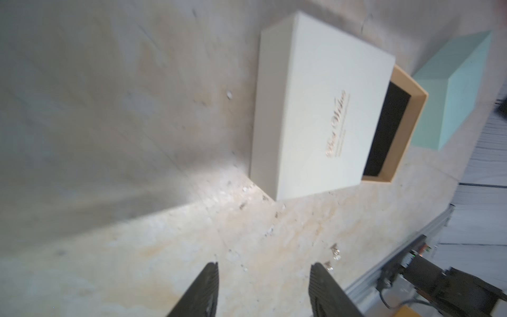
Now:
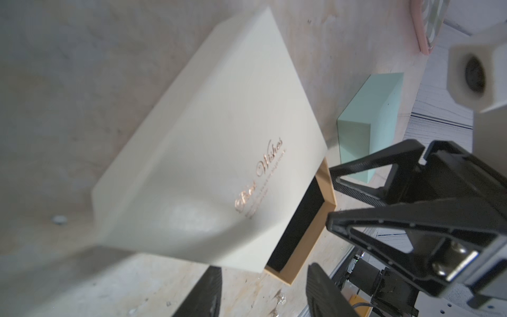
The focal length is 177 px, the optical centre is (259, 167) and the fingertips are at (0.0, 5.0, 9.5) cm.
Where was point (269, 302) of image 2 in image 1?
[326, 251]
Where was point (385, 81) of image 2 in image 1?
[468, 40]
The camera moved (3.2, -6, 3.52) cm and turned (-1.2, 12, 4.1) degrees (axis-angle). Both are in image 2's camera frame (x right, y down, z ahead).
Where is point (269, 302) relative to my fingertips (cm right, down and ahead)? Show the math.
Same point in image 1: (326, 251)
Lens distortion: small
Corrected for the turn = (326, 251) rotated by (1.2, -12, -4.1) degrees = (291, 239)
Parallax in y = 239 − 302 = -63 px
Pixels from centre = 239 − 167 = 72 px
Depth = (focal length × move down − pixels from centre × move ahead) / parallax = (177 × (-6) − 72 × 3.52) / (-63) = (-1062 − 253.44) / (-63) = -1315.44 / (-63) = 20.9 cm
Right of the camera ≈ 1.1 cm
Down from the camera ≈ 14.9 cm
Offset = (right, down, depth) − fingertips = (1.1, 14.9, 20.9) − (0.0, 5.0, 9.5) = (1.1, 9.9, 11.4) cm
Would closing now pinch that exact spot? no
